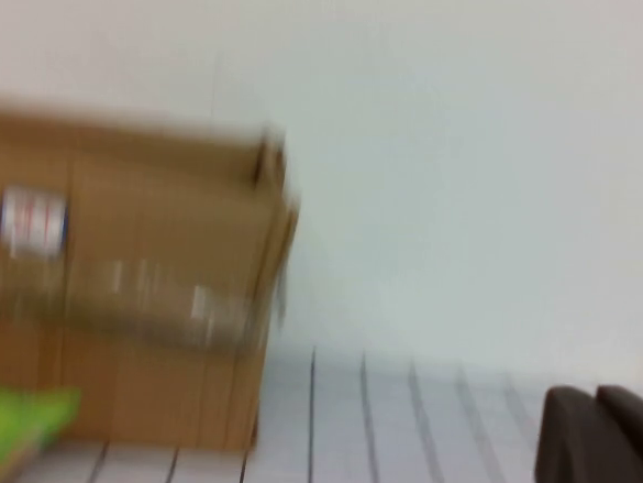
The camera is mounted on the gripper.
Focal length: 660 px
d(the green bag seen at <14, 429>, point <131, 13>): 0.324 m
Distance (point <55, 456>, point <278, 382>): 0.190 m
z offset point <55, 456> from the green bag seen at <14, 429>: 0.083 m
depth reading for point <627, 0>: 0.532 m
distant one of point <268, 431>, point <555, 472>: point <268, 431>
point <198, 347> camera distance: 0.437 m
